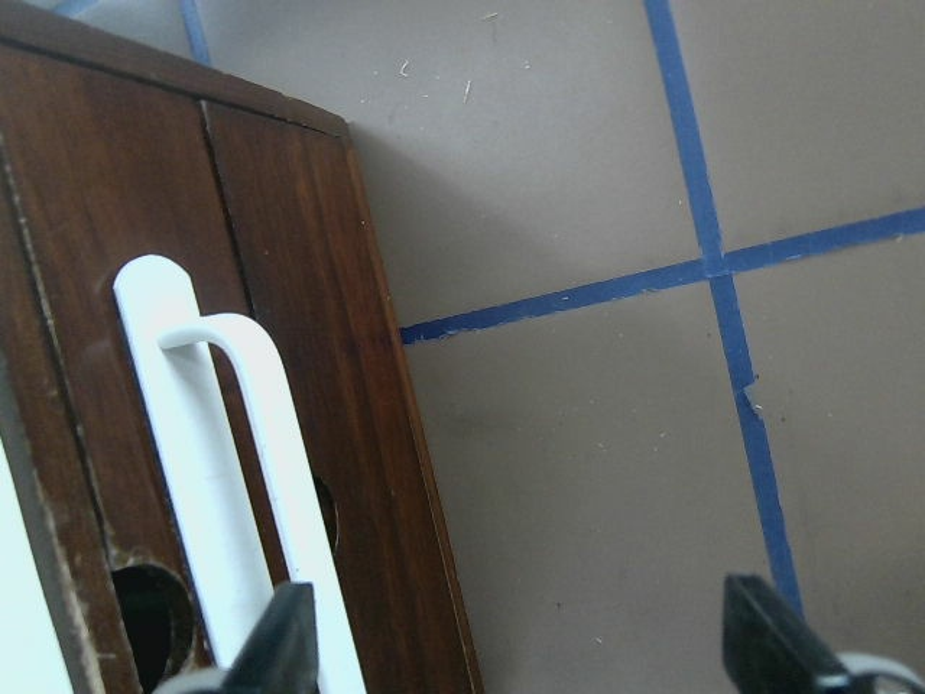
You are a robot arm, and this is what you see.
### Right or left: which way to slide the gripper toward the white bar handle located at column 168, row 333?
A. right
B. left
B

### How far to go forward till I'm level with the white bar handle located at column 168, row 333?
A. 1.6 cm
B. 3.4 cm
B

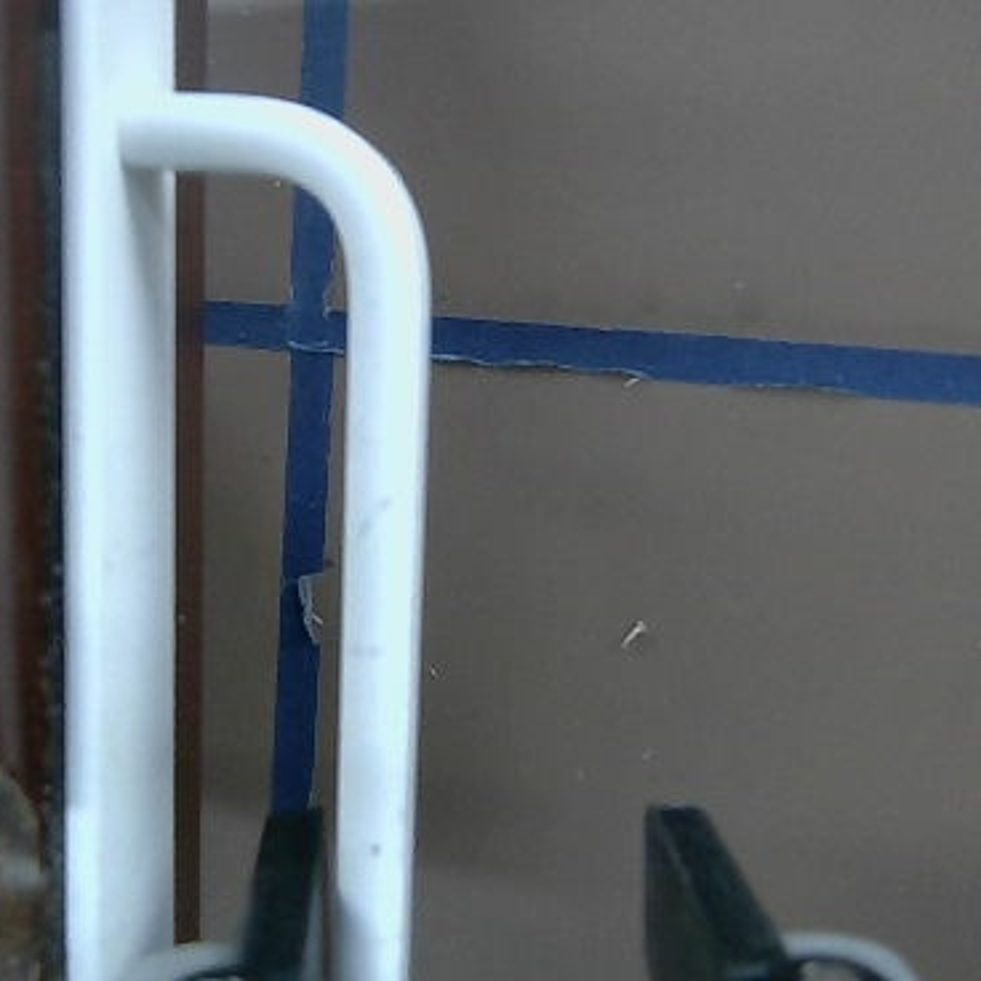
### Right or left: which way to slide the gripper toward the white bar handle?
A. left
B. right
A

